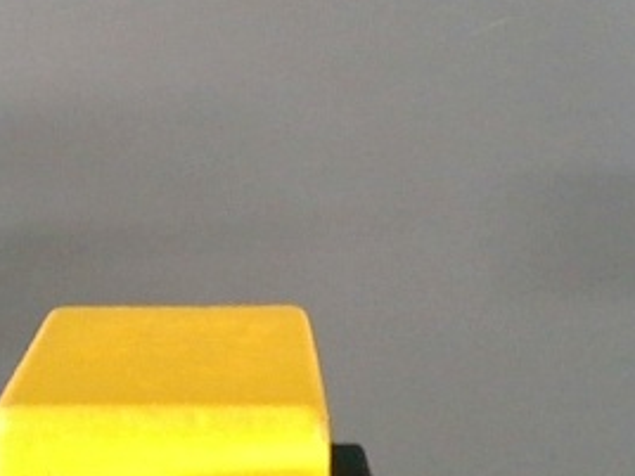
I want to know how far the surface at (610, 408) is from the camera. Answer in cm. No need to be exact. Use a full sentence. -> Looking through the camera, the surface at (610, 408) is about 47 cm away.
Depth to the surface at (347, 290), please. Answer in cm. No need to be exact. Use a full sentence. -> The depth of the surface at (347, 290) is 44 cm.
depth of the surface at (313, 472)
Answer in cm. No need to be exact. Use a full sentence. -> The surface at (313, 472) sits 14 cm from the camera.
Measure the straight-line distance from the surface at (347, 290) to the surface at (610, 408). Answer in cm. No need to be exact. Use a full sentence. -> The surface at (347, 290) and the surface at (610, 408) are 14 cm apart.
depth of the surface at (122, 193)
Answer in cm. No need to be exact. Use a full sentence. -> In camera coordinates, the surface at (122, 193) has a depth of 42 cm.
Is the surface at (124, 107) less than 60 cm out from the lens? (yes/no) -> Yes
